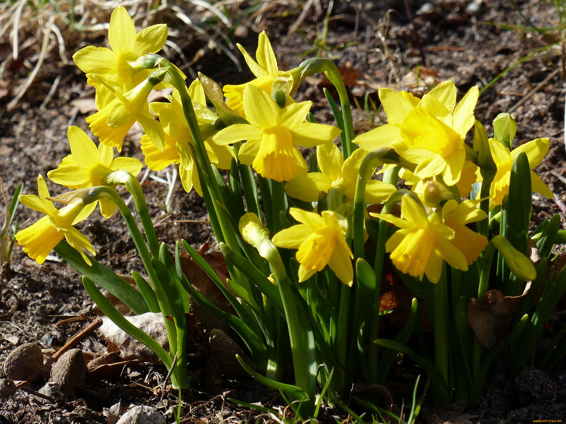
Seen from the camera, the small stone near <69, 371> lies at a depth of 383 mm.
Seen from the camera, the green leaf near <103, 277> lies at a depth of 380 mm.
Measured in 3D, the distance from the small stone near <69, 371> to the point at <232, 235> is 109 mm.
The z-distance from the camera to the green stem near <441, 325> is 344 mm.
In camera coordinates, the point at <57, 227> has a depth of 344 mm.
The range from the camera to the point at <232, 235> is 363 mm.
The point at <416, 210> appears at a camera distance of 305 mm.
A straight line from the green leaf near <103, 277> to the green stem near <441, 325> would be 165 mm long.
